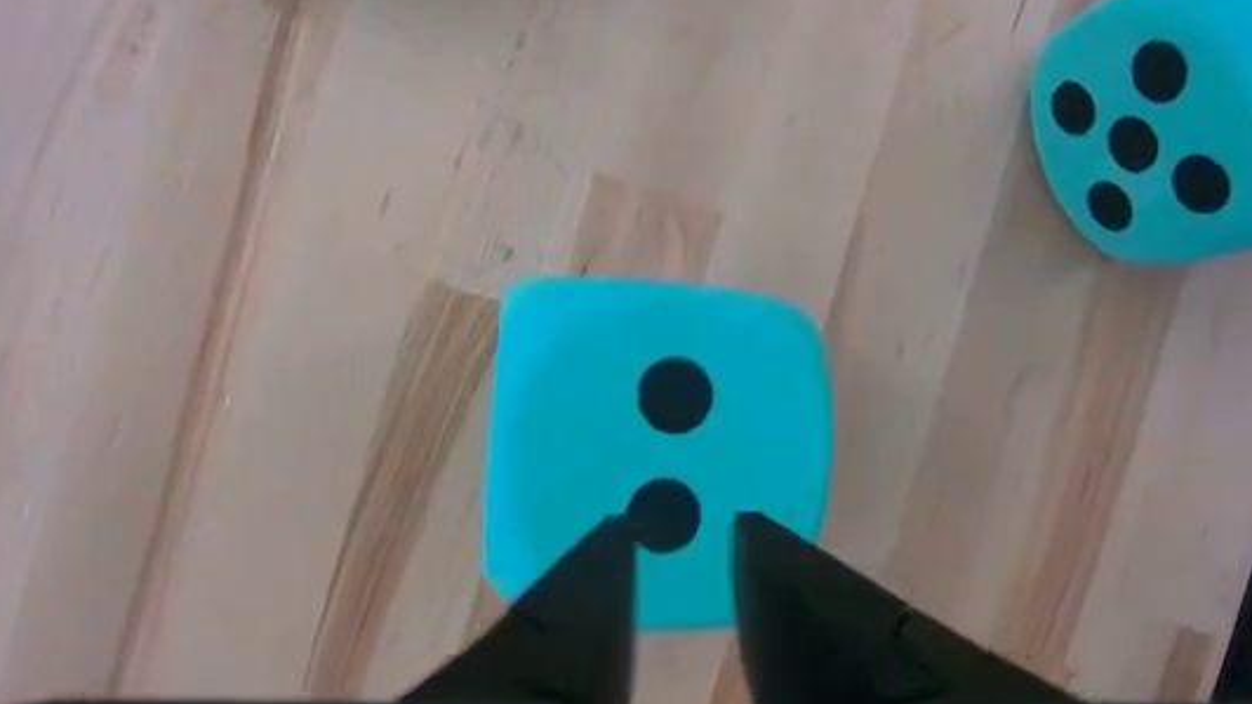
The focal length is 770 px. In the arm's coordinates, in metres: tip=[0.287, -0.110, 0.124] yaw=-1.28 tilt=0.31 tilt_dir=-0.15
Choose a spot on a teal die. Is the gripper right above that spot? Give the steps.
Teal die: at (662, 392)
Going straight down, the gripper lands at: (629, 475)
Offset right in the picture ~ 0.007 m
Offset up in the picture ~ 0.019 m
Picture right, in the arm's axes = (cos(yaw), sin(yaw)) = (cos(-1.28), sin(-1.28)) = (0.287, -0.958)
Picture up, in the arm's axes = (-sin(yaw), cos(yaw)) = (0.958, 0.287)
Move = offset right * picture right + offset up * picture up = 0.007 * (0.287, -0.958) + 0.019 * (0.958, 0.287) = (0.020, -0.001) m
New position = tip + move = (0.287, -0.110) + (0.020, -0.001) = (0.307, -0.111) m
Distance to move = sqrt(0.020**2 + (-0.001)**2) = 0.02002 m
Lined up (within 0.02 m)? 0.02002 >= 0.02, so no
